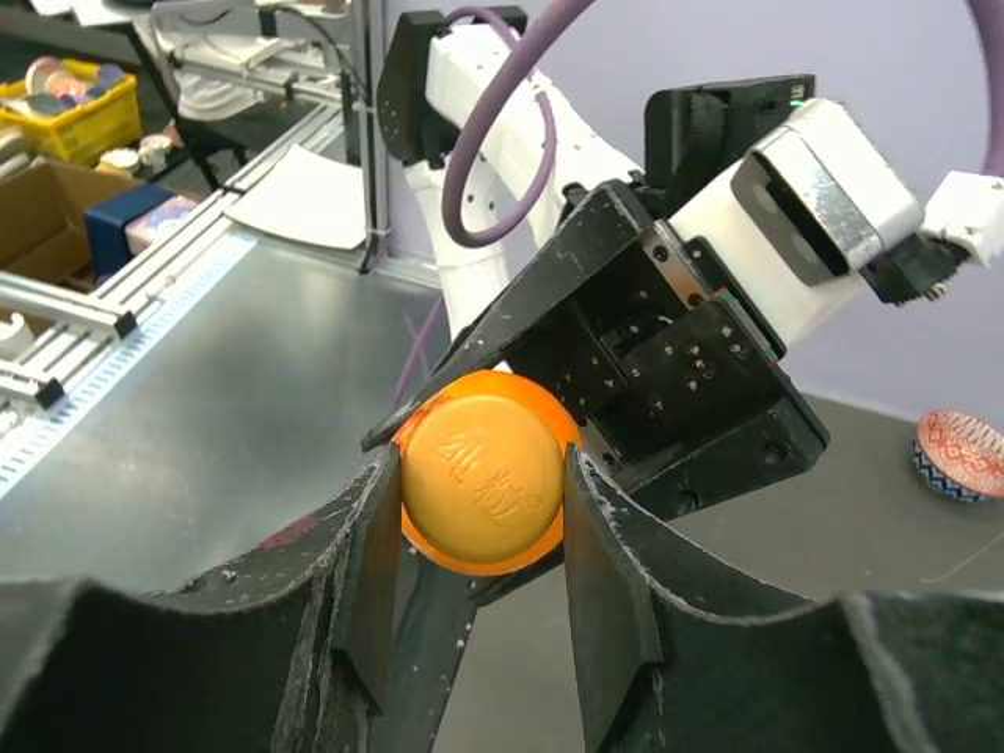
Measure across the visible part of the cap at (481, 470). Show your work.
Actual size ≈ 4.9 cm
Opposite edges: (461, 571), (502, 373)
Apparent size = √((502 - 461)² + (571 - 373)²) = 202 px
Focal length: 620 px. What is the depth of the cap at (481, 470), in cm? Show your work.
Depth = focal length · actual size / apparent size = 620 · 4.9 / 202 = 15.0 cm
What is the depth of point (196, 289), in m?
0.81
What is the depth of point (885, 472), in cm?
72.1
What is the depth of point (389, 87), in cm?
46.5
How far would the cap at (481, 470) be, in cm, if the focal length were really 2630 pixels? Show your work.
Depth = focal length · actual size / apparent size = 2630 · 4.9 / 202 = 63.8 cm
